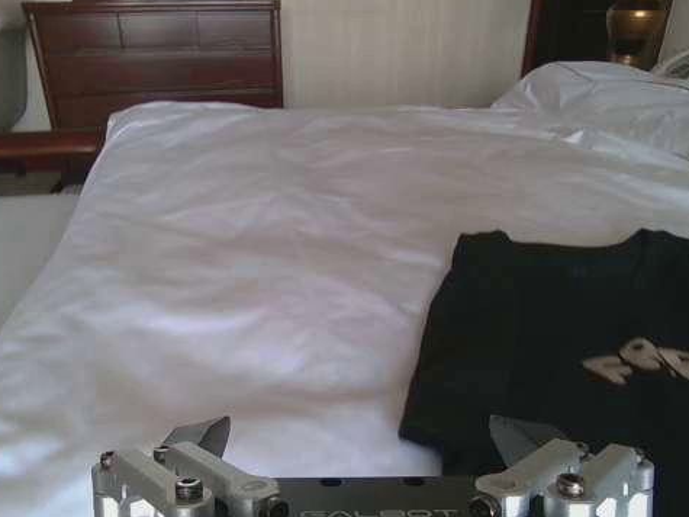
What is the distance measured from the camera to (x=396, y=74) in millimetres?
3475

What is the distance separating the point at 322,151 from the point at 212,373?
26.85 inches

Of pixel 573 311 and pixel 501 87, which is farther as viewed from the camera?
pixel 501 87

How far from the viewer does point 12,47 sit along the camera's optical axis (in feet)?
8.617

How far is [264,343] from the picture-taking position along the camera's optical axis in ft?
1.555

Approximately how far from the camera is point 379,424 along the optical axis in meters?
0.379

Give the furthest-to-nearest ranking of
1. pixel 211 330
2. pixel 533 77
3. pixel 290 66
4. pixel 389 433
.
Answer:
pixel 290 66 → pixel 533 77 → pixel 211 330 → pixel 389 433

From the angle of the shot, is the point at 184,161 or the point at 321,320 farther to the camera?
the point at 184,161

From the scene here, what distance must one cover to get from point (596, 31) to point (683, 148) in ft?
8.782

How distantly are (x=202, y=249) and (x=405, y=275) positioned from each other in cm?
23.7

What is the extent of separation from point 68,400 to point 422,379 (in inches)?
10.18

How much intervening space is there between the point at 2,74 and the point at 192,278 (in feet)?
8.509

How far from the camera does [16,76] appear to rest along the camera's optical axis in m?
2.751

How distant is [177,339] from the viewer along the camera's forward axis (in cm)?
48.5

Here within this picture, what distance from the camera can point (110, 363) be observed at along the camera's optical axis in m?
0.452

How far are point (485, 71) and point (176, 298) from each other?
11.195 feet

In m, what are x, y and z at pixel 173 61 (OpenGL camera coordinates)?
(-0.814, 0.929, -2.754)

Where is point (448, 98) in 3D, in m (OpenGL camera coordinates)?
(0.640, 0.978, -3.600)

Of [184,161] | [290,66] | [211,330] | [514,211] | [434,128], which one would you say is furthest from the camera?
[290,66]

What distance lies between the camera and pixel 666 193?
2.831 ft

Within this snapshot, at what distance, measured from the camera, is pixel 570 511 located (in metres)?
0.119

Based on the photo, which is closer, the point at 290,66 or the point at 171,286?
the point at 171,286

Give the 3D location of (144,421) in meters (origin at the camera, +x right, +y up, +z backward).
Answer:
(-0.138, -0.113, -0.384)
